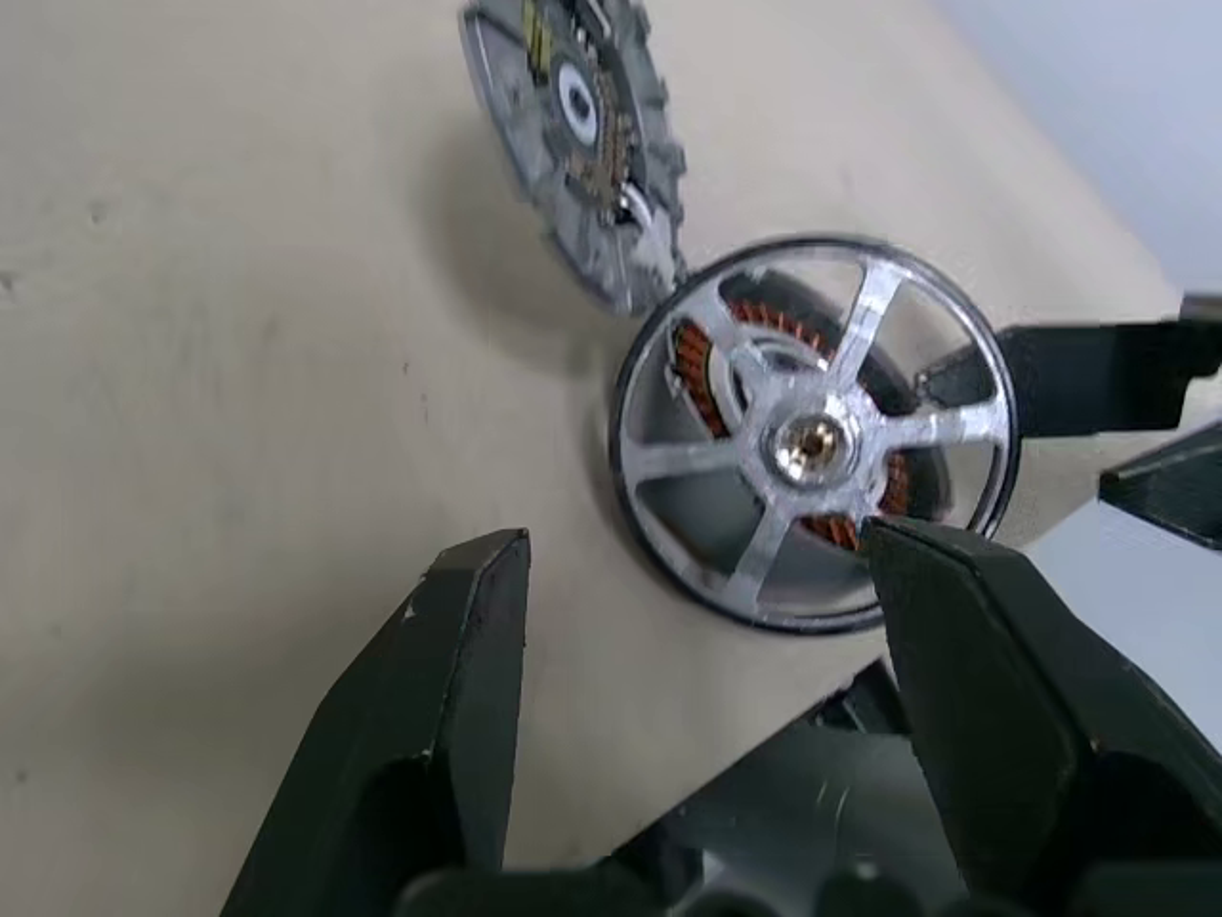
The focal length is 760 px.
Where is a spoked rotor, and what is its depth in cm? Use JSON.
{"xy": [770, 428], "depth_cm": 16.0}
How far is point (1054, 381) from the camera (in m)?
0.19
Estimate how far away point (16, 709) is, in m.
0.10
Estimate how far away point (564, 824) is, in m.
0.13
